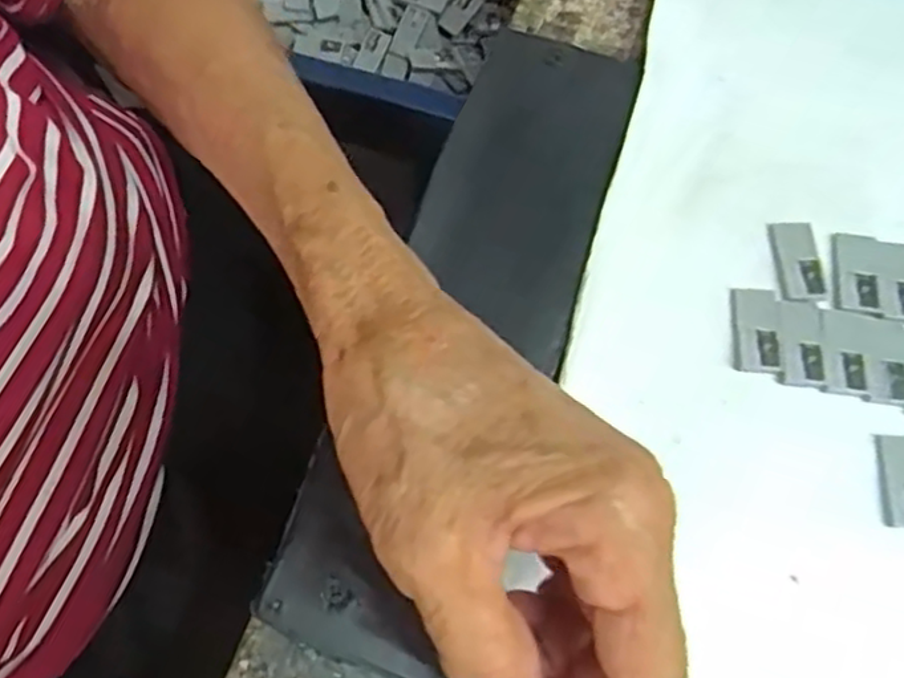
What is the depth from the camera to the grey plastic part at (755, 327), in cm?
26.5
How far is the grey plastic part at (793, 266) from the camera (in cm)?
27.0
